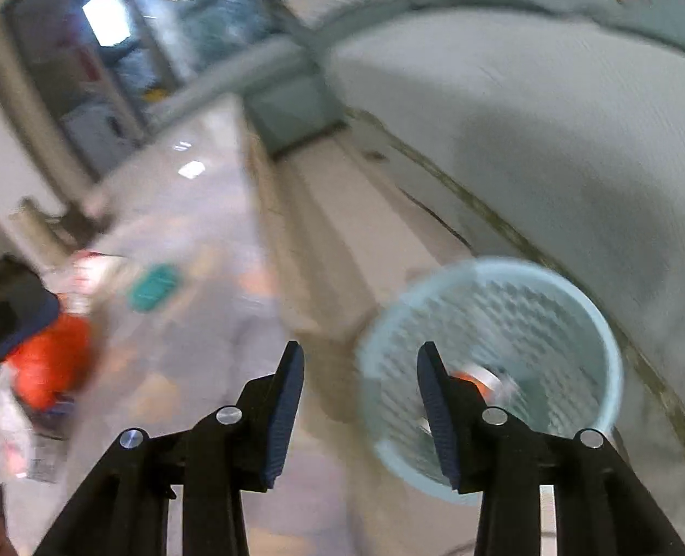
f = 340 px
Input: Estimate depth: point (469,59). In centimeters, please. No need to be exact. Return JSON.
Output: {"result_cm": 41}
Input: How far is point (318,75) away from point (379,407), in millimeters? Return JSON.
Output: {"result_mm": 1200}
